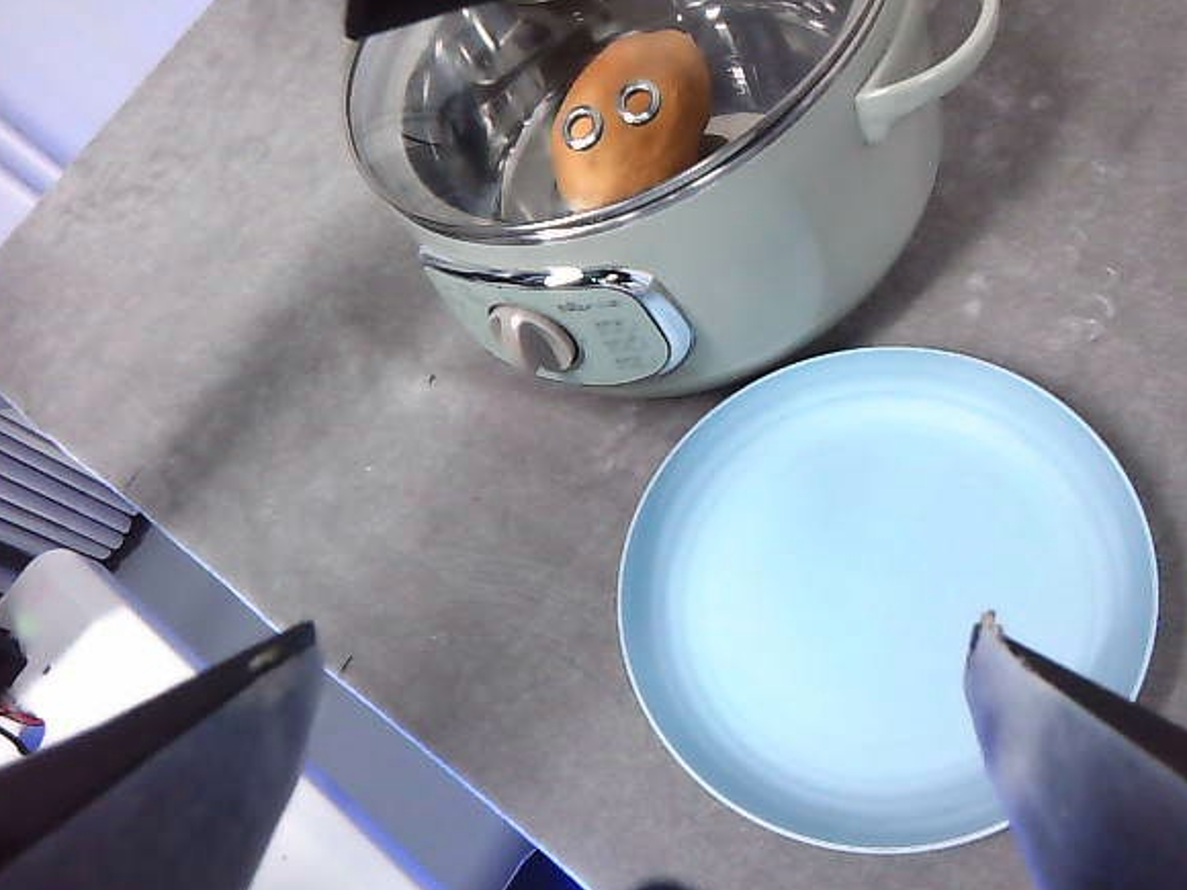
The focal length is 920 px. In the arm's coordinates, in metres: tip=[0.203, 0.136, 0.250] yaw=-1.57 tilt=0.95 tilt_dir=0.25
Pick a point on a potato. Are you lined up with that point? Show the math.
Potato: pixel (623, 113)
Where the gripper would land if lowered vertically: (852, 872)
Offset right in the image ~ -0.051 m
Offset up in the image ~ 0.277 m
Image right, in the arm's axes = (cos(yaw), sin(yaw)) = (cos(-1.57), sin(-1.57)) = (0.001, -1.000)
Image up, in the arm's axes = (-sin(yaw), cos(yaw)) = (1.000, 0.001)
Move = offset right * image right + offset up * image up = -0.051 * (0.001, -1.000) + 0.277 * (1.000, 0.001) = (0.277, 0.051) m
Goal = tip + move = (0.203, 0.136) + (0.277, 0.051) = (0.480, 0.187) m
Distance to move = sqrt(0.277**2 + 0.051**2) = 0.282 m
Lined up (within 0.02 m)? 0.282 >= 0.02, so no
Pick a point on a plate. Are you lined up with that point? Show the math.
Plate: pixel (889, 594)
Where the gripper would land if lowered vertically: (852, 872)
Offset right in the image ~ 0.026 m
Offset up in the image ~ 0.099 m
Image right, in the arm's axes = (cos(yaw), sin(yaw)) = (cos(-1.57), sin(-1.57)) = (0.001, -1.000)
Image up, in the arm's axes = (-sin(yaw), cos(yaw)) = (1.000, 0.001)
Move = offset right * image right + offset up * image up = 0.026 * (0.001, -1.000) + 0.099 * (1.000, 0.001) = (0.099, -0.026) m
Goal = tip + move = (0.203, 0.136) + (0.099, -0.026) = (0.302, 0.110) m
Distance to move = sqrt(0.099**2 + (-0.026)**2) = 0.102 m
Lined up (within 0.02 m)? 0.102 >= 0.02, so no
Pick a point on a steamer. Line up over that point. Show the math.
Steamer: pixel (774, 228)
Where the gripper would land if lowered vertically: (852, 872)
Offset right in the image ~ 0.006 m (as if seen from straight overhead; perspective puts the point's pixel left of the landing spot)
Offset up in the image ~ 0.208 m
Image right, in the arm's axes = (cos(yaw), sin(yaw)) = (cos(-1.57), sin(-1.57)) = (0.001, -1.000)
Image up, in the arm's axes = (-sin(yaw), cos(yaw)) = (1.000, 0.001)
Move = offset right * image right + offset up * image up = 0.006 * (0.001, -1.000) + 0.208 * (1.000, 0.001) = (0.208, -0.006) m
Goal = tip + move = (0.203, 0.136) + (0.208, -0.006) = (0.411, 0.130) m
Distance to move = sqrt(0.208**2 + (-0.006)**2) = 0.208 m
Lined up already (within 0.02 m)? 0.208 >= 0.02, so no
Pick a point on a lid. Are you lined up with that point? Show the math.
Lid: pixel (451, 105)
Where the gripper would land if lowered vertically: (852, 872)
Offset right in the image ~ -0.144 m
Offset up in the image ~ 0.331 m
Image right, in the arm's axes = (cos(yaw), sin(yaw)) = (cos(-1.57), sin(-1.57)) = (0.001, -1.000)
Image up, in the arm's axes = (-sin(yaw), cos(yaw)) = (1.000, 0.001)
Move = offset right * image right + offset up * image up = -0.144 * (0.001, -1.000) + 0.331 * (1.000, 0.001) = (0.331, 0.144) m
Goal = tip + move = (0.203, 0.136) + (0.331, 0.144) = (0.534, 0.280) m
Distance to move = sqrt(0.331**2 + 0.144**2) = 0.361 m
Lined up (within 0.02 m)? 0.361 >= 0.02, so no
